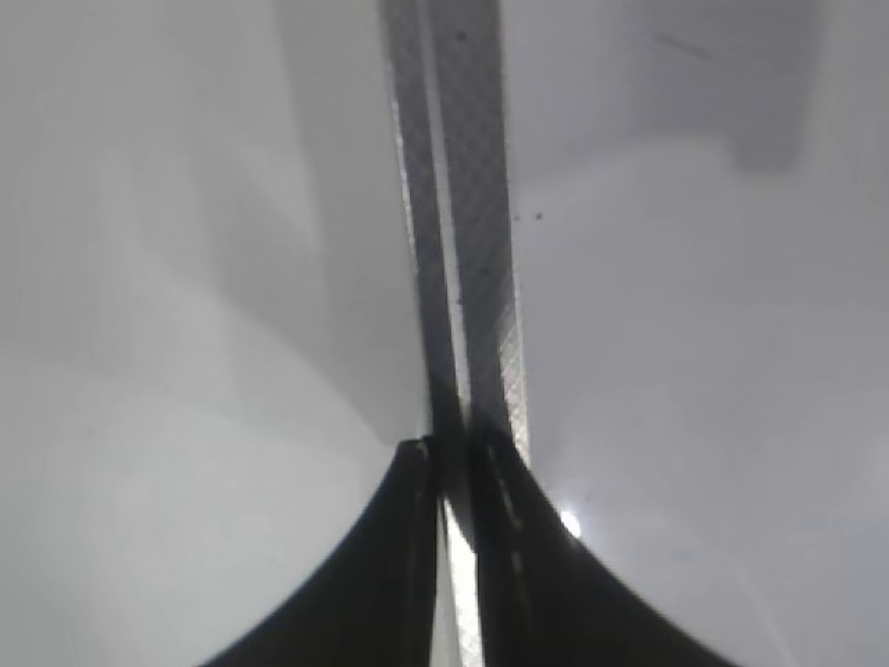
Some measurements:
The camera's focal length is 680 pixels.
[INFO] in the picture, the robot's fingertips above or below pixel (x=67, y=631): Above.
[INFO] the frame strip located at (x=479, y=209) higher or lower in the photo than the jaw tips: Higher.
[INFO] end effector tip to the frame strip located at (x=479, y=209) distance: 53 mm.
